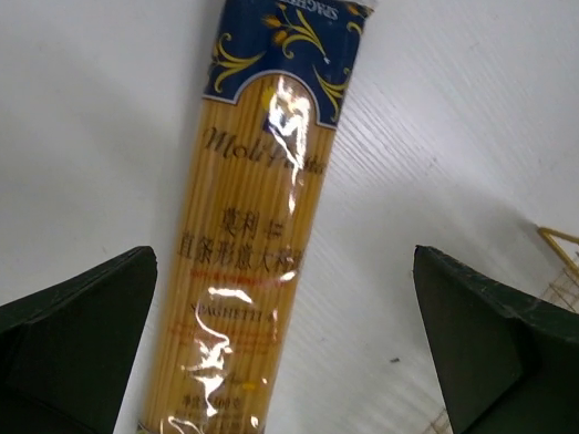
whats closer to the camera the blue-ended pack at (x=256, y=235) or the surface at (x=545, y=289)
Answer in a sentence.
Depth-wise, of the blue-ended pack at (x=256, y=235) and the surface at (x=545, y=289), the nearer is the blue-ended pack at (x=256, y=235).
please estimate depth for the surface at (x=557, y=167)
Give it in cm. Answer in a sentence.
The distance from the camera to the surface at (x=557, y=167) is 29.5 centimetres.
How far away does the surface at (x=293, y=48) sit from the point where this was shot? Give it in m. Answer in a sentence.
Relative to the camera, the surface at (x=293, y=48) sits at a depth of 0.209 metres.
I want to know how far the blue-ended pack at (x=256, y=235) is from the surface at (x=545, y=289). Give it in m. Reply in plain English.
Straight-line distance, the blue-ended pack at (x=256, y=235) to the surface at (x=545, y=289): 0.230 metres.
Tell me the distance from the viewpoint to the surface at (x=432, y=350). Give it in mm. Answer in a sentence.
The surface at (x=432, y=350) appears at a camera distance of 132 millimetres.
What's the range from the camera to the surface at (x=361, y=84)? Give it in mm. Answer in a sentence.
The camera sees the surface at (x=361, y=84) at a depth of 251 millimetres.
